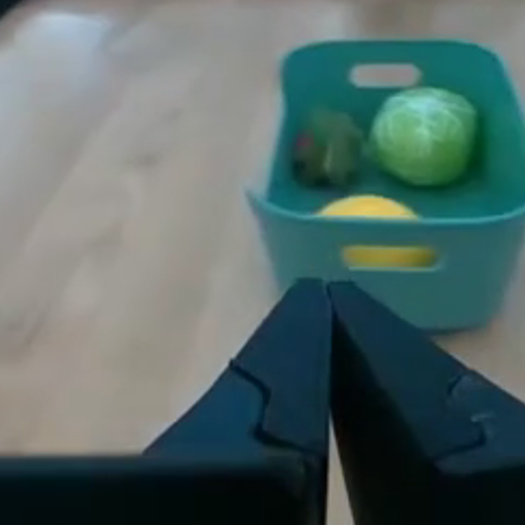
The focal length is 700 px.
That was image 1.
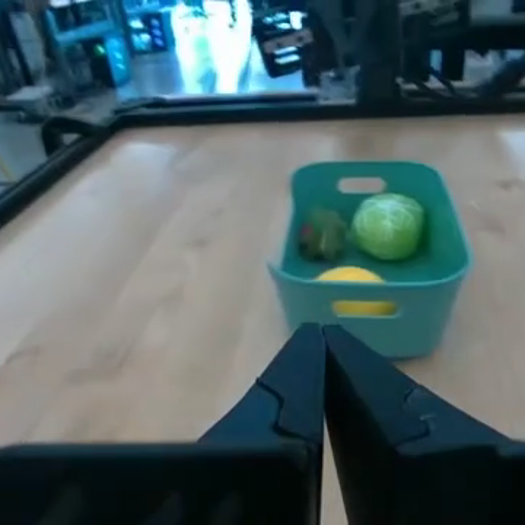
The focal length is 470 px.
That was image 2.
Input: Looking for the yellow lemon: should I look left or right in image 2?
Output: right
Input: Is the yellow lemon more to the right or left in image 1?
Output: right
